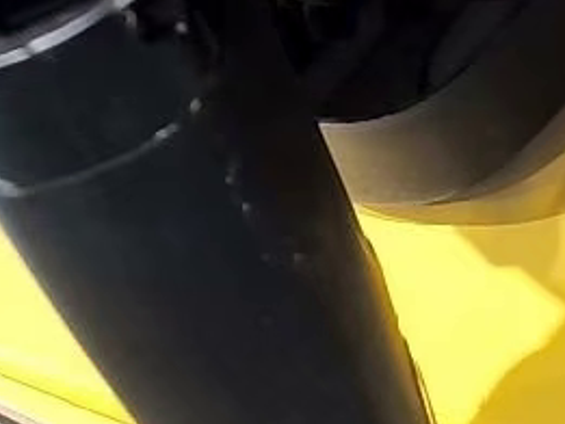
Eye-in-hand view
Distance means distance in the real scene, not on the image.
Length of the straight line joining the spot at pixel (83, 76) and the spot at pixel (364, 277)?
34 mm
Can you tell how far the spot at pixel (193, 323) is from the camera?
62 mm
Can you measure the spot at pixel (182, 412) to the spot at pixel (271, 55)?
36 mm
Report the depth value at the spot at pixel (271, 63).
60 mm
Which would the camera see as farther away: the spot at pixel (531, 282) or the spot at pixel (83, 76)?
the spot at pixel (531, 282)
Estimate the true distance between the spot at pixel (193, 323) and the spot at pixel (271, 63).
25 mm
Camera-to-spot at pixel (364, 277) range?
68 mm
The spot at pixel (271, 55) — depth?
61 mm
